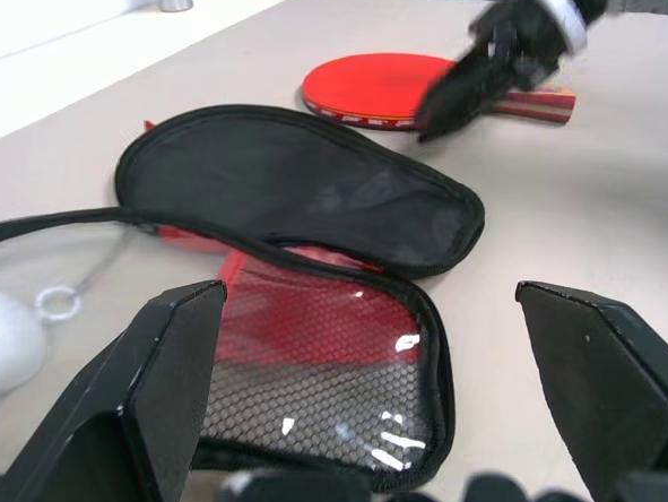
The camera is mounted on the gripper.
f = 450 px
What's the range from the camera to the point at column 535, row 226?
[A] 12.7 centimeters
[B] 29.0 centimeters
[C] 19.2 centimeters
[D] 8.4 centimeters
B
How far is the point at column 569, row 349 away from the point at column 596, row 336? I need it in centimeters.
0.9 centimeters
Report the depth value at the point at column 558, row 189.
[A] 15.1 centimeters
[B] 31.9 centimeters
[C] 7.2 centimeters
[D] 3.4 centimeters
B
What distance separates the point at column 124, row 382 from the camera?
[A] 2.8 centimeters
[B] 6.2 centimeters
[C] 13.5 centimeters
B
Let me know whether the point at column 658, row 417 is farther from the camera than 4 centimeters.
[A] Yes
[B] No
A
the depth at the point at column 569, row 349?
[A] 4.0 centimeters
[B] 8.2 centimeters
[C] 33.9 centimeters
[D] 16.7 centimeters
B
